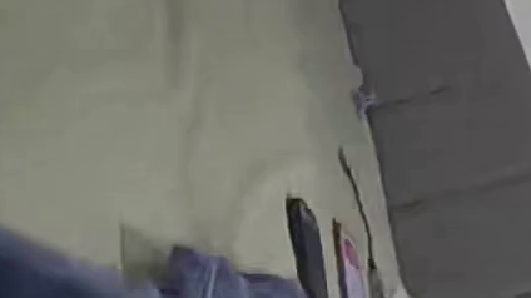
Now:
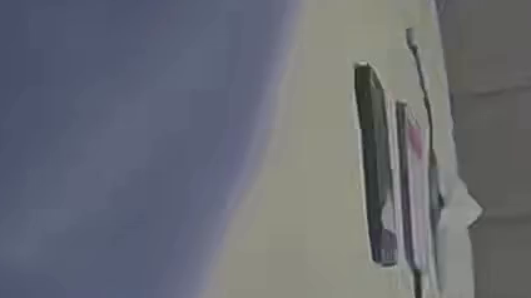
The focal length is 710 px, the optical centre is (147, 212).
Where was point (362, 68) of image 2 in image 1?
[294, 199]
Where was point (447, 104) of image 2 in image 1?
[385, 215]
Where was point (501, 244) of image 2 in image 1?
out of view
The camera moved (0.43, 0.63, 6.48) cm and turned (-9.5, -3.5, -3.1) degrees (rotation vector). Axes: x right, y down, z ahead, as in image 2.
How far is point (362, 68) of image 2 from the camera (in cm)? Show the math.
In image 1: (294, 199)
Lens distortion: too large to triangulate
Estimated depth ~ 51.3 cm
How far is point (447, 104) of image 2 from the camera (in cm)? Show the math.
In image 1: (385, 215)
Lens distortion: too large to triangulate
Estimated depth ~ 87.5 cm
